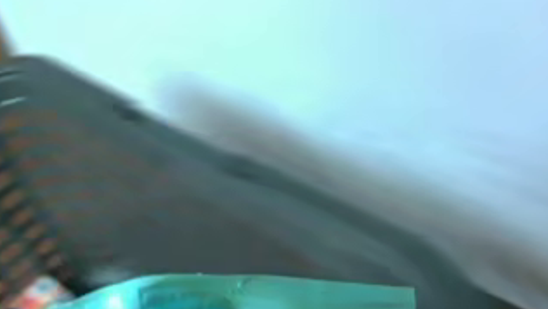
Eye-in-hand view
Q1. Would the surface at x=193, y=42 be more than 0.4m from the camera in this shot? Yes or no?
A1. Yes

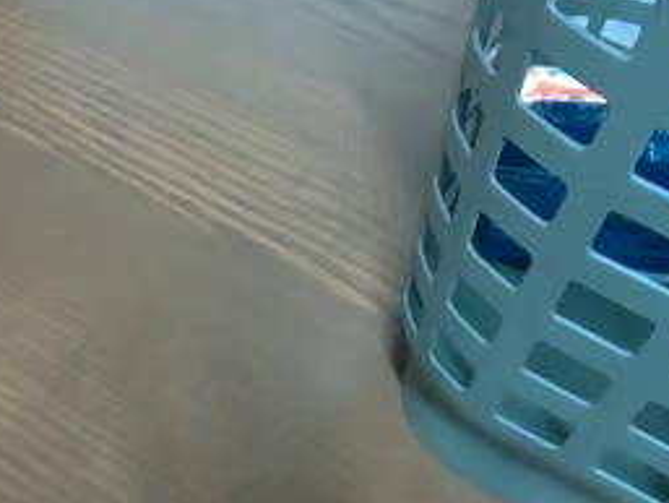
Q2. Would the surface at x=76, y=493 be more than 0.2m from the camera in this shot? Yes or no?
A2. Yes

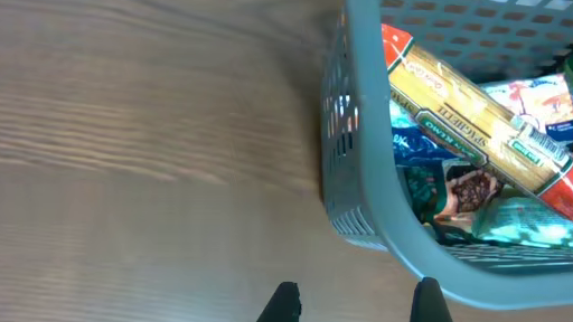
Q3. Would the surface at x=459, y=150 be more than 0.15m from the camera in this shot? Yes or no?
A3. Yes

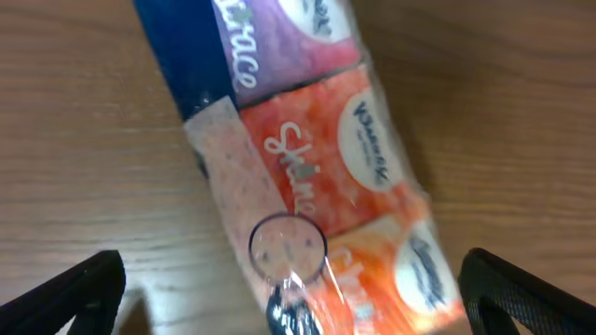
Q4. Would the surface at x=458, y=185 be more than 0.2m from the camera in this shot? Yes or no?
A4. No

